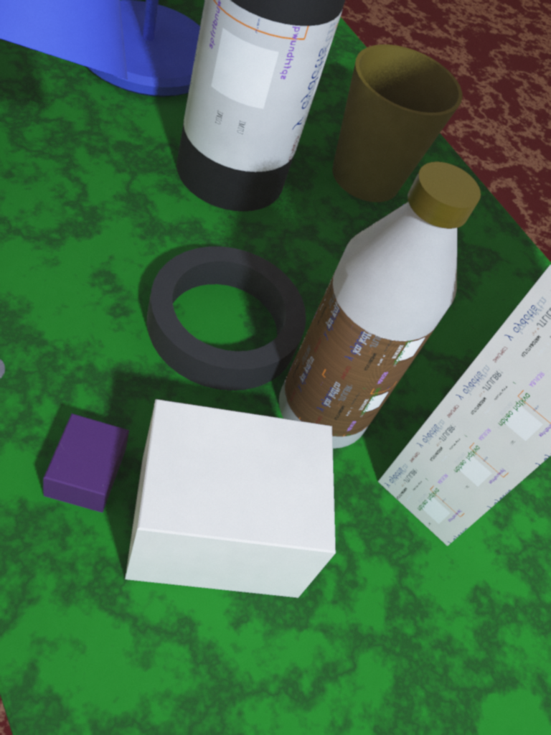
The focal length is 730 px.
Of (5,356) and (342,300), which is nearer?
(342,300)

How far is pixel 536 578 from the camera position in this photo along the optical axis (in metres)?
0.449

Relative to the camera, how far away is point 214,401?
1.526 feet

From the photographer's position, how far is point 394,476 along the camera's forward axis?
44.6cm

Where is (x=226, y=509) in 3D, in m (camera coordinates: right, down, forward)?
(-0.023, 0.068, 0.350)

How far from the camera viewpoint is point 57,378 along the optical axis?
1.465ft

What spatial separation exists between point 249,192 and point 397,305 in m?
0.238

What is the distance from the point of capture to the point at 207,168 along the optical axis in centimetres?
54.4

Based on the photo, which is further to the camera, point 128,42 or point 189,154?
point 128,42

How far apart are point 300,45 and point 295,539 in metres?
0.306

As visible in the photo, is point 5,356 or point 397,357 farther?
point 5,356

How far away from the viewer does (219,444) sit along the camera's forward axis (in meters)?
0.369

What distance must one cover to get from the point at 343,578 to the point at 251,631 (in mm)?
62

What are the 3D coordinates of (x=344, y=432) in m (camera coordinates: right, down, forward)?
(0.043, 0.040, 0.451)

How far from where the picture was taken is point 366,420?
0.447 meters

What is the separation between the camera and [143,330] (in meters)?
0.483

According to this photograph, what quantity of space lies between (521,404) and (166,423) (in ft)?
0.569
